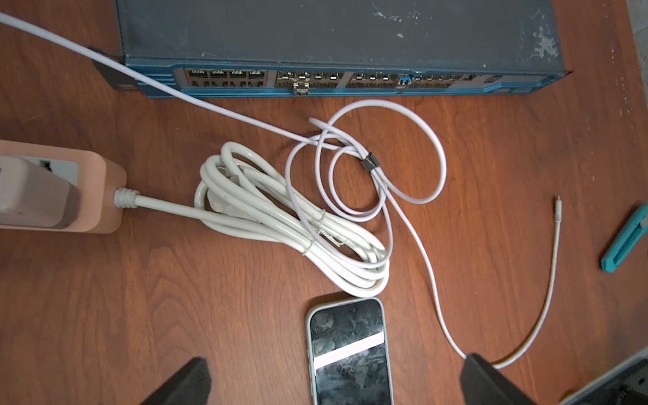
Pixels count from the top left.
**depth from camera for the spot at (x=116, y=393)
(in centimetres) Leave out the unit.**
19.5

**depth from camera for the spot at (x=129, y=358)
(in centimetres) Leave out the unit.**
19.9

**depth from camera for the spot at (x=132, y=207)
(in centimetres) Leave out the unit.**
20.0

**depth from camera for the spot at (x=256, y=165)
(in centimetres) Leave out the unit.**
23.9

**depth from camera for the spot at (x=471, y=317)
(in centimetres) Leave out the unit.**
28.3

